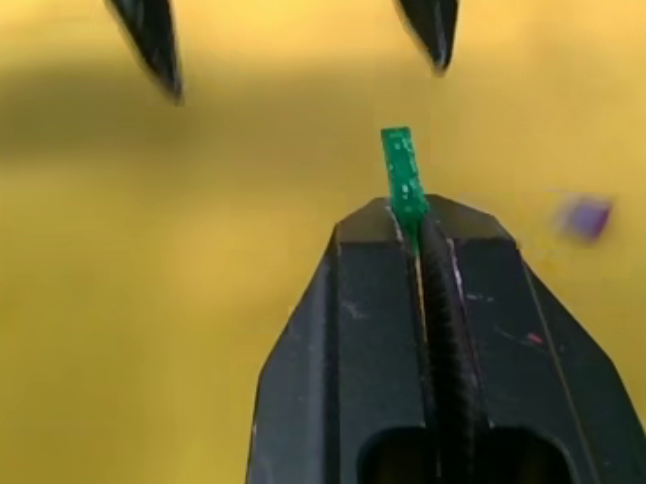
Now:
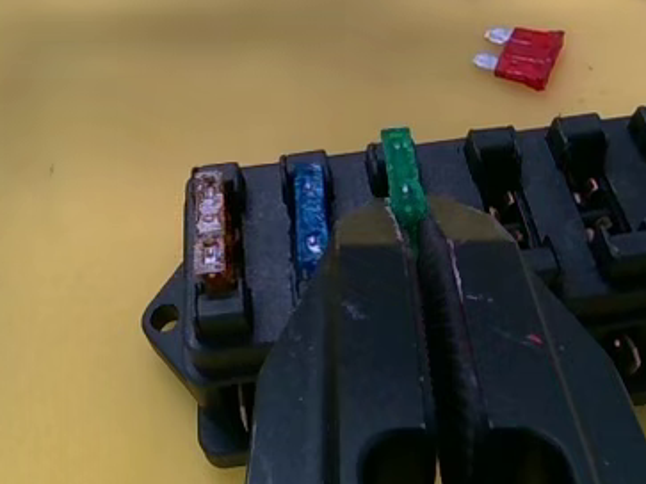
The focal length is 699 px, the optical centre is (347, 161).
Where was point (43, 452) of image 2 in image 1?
out of view
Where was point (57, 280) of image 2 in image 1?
out of view
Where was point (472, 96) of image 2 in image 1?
hidden
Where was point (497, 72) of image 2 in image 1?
hidden
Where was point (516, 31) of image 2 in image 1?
hidden
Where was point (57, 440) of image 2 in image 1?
out of view
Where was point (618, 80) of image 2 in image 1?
hidden
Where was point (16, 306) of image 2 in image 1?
out of view
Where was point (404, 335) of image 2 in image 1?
on the gripper
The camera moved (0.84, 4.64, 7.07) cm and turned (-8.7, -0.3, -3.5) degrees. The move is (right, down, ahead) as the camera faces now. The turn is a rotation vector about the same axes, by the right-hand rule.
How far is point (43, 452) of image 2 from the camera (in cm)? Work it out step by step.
Match in image 1: out of view, so can't triangulate
Depth by eye ≈ 12.5 cm
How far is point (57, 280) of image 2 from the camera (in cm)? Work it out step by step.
Match in image 1: out of view, so can't triangulate
Depth by eye ≈ 14.6 cm
